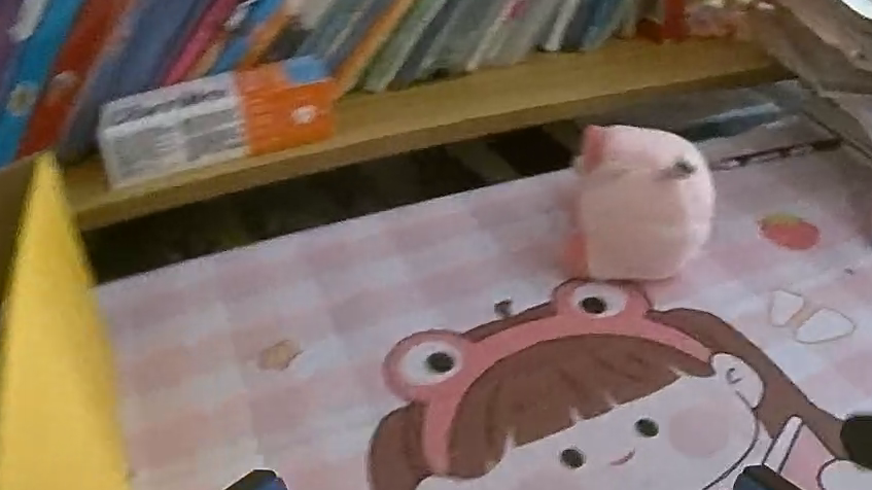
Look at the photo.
Which is the more faraway one, the yellow cardboard box near (53, 323) or the pink plush toy near (643, 200)?
The pink plush toy.
Compute the depth of the orange-and-white carton near (217, 117) in camera coordinates.
428 mm.
180 mm wide hole, the pink plush toy near (643, 200) pass or not
Yes.
What is the true 3D distance from the yellow cardboard box near (53, 323) to the pink plush toy near (643, 200)?
274 mm.
